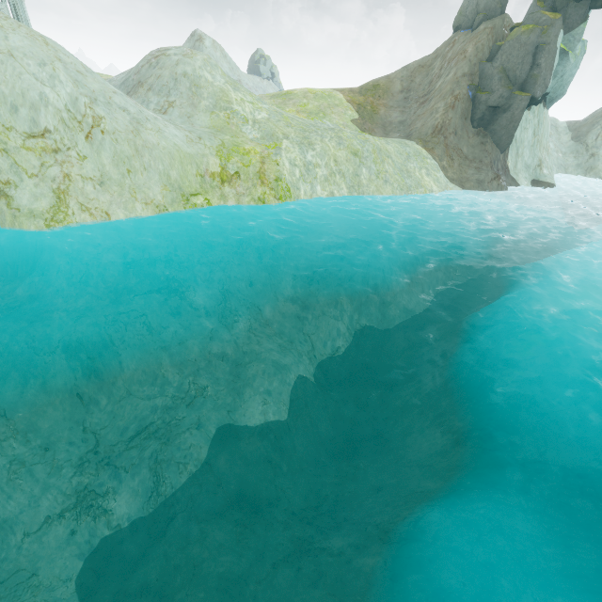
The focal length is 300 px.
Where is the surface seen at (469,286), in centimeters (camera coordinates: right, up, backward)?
(1372, 118, -2445)

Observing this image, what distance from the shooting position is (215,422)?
1259 centimetres

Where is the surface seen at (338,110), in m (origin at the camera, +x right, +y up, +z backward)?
(4.09, 20.94, -33.09)

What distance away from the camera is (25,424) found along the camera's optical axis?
10.8 meters

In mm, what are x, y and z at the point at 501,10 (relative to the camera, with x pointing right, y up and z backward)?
(21454, 31001, -32156)

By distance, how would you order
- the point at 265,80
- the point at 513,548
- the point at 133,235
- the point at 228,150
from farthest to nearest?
the point at 265,80 → the point at 228,150 → the point at 133,235 → the point at 513,548

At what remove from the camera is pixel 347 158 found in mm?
23625

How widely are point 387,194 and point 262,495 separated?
22.3m

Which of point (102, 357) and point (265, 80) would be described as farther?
point (265, 80)

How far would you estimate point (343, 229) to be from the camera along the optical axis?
21703 mm

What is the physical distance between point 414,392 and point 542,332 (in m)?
6.15

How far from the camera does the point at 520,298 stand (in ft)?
51.8

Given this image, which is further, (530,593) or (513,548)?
(513,548)

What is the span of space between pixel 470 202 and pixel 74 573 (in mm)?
35782

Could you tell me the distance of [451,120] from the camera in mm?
30953

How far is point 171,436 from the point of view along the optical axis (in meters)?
11.8

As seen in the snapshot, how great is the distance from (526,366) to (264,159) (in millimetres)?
18620

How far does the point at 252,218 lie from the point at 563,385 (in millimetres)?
16777

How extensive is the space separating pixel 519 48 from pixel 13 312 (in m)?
42.1

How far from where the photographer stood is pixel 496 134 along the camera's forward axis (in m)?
31.2

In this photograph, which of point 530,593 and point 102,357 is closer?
point 530,593

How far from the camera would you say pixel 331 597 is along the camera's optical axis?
8211mm

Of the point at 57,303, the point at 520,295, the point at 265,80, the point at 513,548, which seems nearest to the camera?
the point at 513,548
